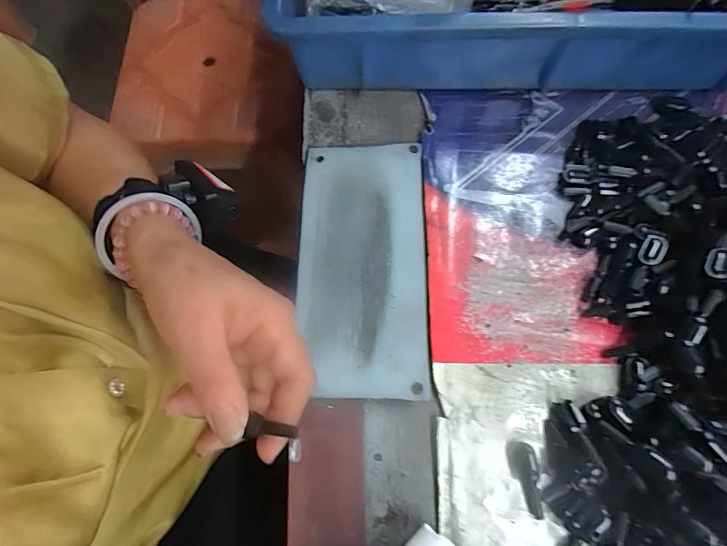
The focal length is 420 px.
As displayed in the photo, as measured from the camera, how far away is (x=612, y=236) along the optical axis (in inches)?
12.17

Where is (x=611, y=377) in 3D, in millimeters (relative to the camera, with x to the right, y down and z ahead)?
(172, 72, 290)

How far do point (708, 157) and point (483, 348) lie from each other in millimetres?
213

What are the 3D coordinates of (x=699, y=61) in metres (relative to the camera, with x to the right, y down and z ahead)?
(0.257, -0.162, 0.320)

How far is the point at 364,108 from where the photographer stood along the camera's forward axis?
36.7 cm

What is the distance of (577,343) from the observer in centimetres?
29.8

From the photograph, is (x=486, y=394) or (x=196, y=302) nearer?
(x=196, y=302)

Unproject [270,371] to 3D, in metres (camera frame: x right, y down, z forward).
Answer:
(-0.050, 0.053, 0.224)

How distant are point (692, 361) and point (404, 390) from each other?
0.181m

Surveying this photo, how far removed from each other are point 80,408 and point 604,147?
0.418 meters

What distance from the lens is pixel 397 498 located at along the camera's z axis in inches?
10.68

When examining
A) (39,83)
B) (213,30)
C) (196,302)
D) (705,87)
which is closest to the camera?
(196,302)

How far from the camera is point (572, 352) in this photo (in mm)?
296

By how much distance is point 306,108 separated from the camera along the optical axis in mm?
369

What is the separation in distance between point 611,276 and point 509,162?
119 mm

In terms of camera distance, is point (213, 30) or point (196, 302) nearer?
point (196, 302)

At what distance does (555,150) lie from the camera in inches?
13.68

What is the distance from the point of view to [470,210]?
332 mm

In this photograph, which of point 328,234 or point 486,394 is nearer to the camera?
point 486,394

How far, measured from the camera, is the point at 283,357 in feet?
0.716

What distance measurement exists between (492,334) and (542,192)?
125 millimetres

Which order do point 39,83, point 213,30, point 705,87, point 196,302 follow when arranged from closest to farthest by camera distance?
point 196,302
point 39,83
point 705,87
point 213,30

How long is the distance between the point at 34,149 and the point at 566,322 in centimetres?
38.8
